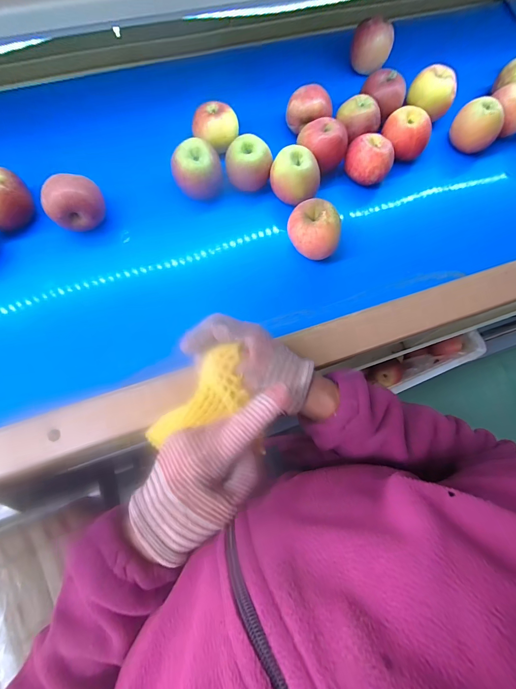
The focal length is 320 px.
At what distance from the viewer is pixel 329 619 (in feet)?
0.472

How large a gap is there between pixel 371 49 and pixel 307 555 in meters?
0.763

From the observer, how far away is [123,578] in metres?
0.212

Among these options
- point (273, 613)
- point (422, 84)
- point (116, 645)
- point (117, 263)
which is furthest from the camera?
point (117, 263)

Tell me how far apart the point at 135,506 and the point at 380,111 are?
2.074ft

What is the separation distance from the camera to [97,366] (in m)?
0.744

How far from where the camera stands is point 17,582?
14.09 inches

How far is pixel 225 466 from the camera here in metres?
0.226

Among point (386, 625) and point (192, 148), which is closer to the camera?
point (386, 625)

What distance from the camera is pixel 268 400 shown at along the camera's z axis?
0.234 m

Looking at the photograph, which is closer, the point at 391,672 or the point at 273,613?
the point at 391,672

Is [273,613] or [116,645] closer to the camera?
[273,613]

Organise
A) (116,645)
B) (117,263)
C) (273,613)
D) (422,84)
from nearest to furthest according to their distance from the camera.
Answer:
(273,613) → (116,645) → (422,84) → (117,263)

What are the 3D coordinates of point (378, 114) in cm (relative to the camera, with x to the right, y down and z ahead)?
(18.9, -35.9, 49.6)

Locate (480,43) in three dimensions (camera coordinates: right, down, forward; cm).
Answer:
(54.5, -73.8, 77.8)

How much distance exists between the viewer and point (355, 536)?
0.569 feet

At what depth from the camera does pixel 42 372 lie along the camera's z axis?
0.651m

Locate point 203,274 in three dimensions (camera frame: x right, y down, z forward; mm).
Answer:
(-139, -177, 808)

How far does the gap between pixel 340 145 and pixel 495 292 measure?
12.00 inches

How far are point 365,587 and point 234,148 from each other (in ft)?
1.648

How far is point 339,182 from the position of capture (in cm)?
52.9

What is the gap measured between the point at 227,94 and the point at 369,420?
81.3 cm

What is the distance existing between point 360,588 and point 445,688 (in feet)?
0.140
